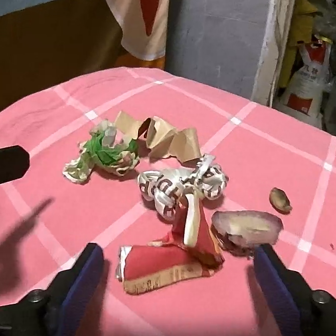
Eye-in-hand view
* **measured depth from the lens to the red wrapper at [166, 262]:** 11cm.
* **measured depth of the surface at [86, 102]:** 24cm.
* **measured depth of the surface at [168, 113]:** 24cm.
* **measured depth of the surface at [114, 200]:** 16cm.
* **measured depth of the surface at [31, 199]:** 15cm.
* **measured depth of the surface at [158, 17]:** 45cm.
